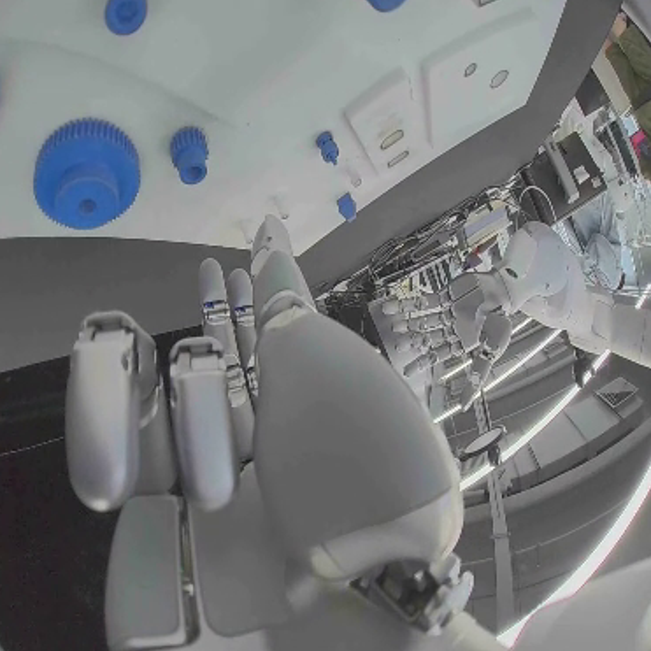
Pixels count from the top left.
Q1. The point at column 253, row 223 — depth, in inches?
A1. 9 in

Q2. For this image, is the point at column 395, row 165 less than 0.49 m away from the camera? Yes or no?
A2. yes

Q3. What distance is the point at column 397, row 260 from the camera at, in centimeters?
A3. 72 cm

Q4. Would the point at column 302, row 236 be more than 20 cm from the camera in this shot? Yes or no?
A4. yes

